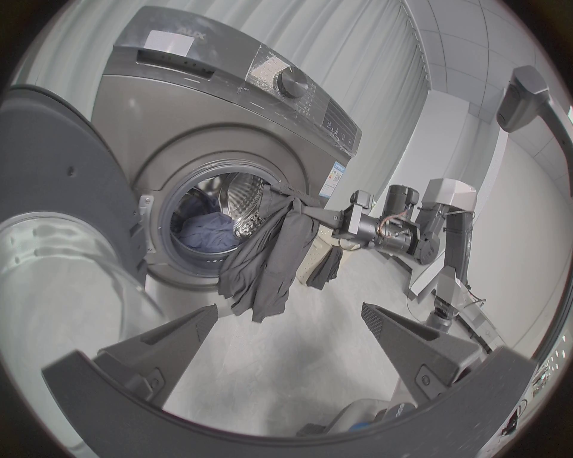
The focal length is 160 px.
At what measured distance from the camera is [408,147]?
70.25 inches

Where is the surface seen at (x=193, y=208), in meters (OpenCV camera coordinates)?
(-0.372, -0.080, 0.559)

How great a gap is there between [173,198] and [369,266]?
195.4cm

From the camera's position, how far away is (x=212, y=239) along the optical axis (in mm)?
491

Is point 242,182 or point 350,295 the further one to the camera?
point 350,295

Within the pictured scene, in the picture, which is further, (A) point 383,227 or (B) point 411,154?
(B) point 411,154

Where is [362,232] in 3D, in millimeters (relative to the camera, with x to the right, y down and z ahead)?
(127, 6, 241)

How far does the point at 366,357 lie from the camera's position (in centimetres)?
63.8

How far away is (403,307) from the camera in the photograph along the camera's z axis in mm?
1216

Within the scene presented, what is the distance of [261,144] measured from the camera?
0.278 meters

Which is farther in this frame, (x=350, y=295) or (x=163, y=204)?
(x=350, y=295)

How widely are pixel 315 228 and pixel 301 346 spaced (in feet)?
2.100

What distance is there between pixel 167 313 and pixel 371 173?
208.9 cm

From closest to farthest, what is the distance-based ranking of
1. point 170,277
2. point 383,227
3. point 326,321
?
point 383,227 → point 170,277 → point 326,321

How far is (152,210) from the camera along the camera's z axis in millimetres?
226

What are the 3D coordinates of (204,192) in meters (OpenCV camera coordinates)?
(-0.305, -0.137, 0.529)

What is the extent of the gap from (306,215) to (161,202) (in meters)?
0.260

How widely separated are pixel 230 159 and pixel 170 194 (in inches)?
4.95

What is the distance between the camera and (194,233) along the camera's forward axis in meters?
0.508

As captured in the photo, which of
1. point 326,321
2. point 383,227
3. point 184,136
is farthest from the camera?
point 326,321

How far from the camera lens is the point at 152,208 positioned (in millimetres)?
223

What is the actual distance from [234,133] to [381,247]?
12.89 inches

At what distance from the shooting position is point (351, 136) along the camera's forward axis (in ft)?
1.231
